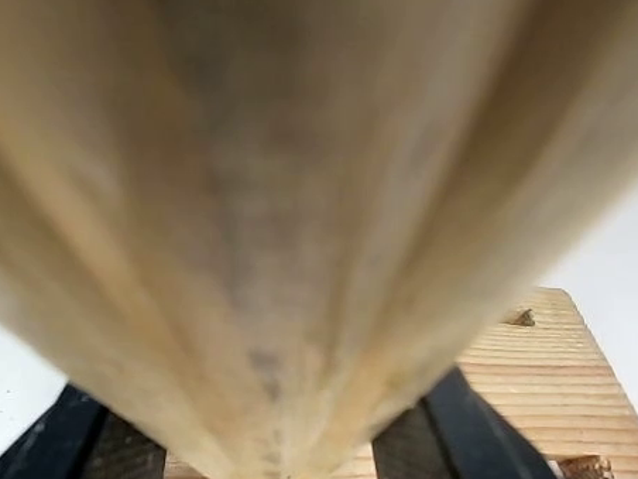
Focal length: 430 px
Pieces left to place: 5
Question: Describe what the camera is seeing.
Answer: A blurry piece of pale wood fills most of the view between dark gripper fingers, with a wooden board on a white surface behind it.

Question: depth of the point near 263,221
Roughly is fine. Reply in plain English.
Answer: From where the picture was taken, the point near 263,221 is about 5 cm away.

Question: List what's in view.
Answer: blurry wooden piece, dark gripper fingers, wooden board, white surface

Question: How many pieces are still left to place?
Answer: 5 pieces

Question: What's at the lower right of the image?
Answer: a light wooden board

